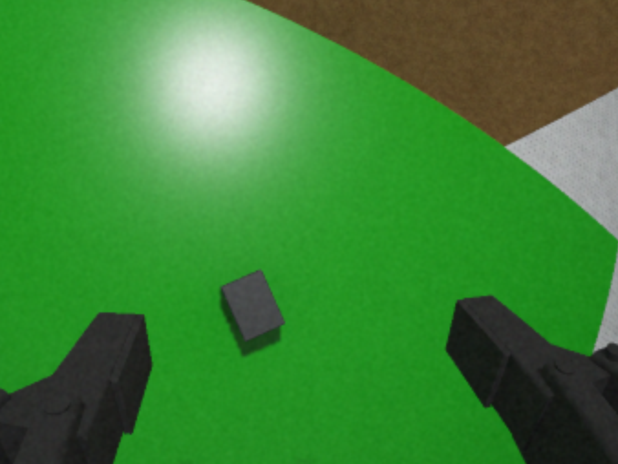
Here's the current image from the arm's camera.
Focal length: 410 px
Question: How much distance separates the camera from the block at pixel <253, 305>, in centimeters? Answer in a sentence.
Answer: From where the picture was taken, the block at pixel <253, 305> is about 27.5 cm away.

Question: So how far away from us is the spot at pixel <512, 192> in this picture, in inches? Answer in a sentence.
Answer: From the lens, the spot at pixel <512, 192> is about 14.6 in away.

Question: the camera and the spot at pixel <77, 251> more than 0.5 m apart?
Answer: No.

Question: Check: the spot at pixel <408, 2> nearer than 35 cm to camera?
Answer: No.

